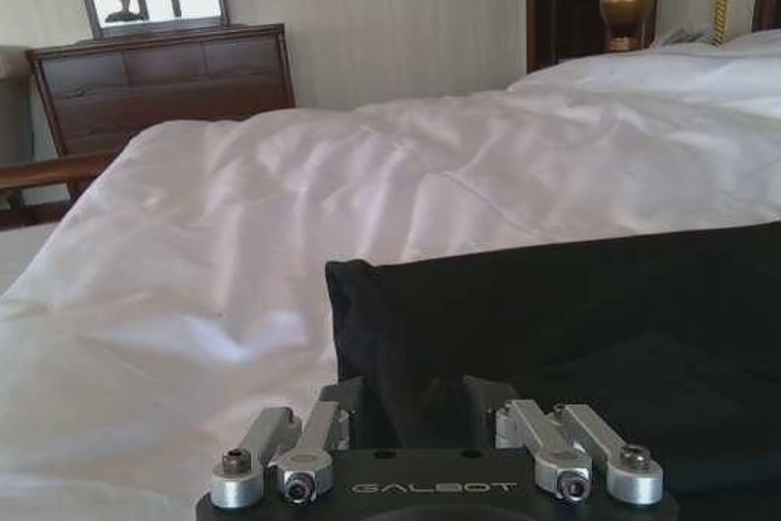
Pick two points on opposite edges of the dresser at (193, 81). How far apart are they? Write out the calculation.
Physical span ~ 113.5 cm
Edge pixels: (45, 104), (287, 68)
Span in the image = sqrt((287 - 45)**2 + (104 - 68)**2) = 245 px
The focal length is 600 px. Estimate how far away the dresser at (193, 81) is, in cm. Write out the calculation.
Depth = focal length * physical span / span in the image = 600 * 113.5 / 245 = 278.0 cm
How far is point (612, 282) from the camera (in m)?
0.415
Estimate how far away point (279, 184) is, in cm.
80.8
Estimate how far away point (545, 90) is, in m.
1.463
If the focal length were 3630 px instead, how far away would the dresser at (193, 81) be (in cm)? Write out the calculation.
Depth = focal length * physical span / span in the image = 3630 * 113.5 / 245 = 1681.7 cm
